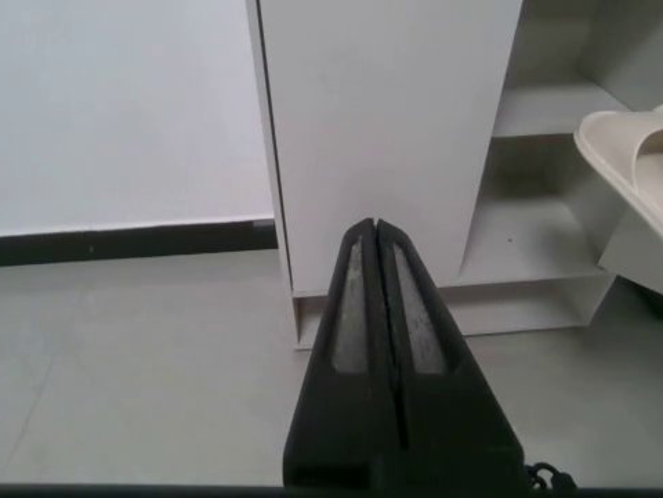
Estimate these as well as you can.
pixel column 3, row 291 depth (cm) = 72.7
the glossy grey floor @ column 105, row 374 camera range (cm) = 62.3
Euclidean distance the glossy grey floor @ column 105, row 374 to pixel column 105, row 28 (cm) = 45.4
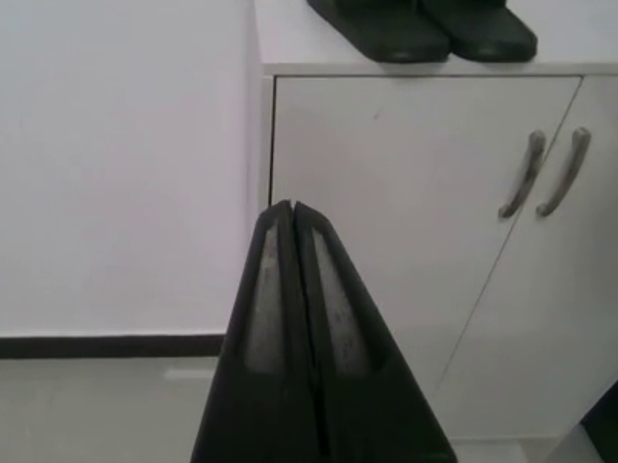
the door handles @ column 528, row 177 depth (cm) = 41.3
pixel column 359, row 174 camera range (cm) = 39.2
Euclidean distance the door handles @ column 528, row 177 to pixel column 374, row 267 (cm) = 14.4
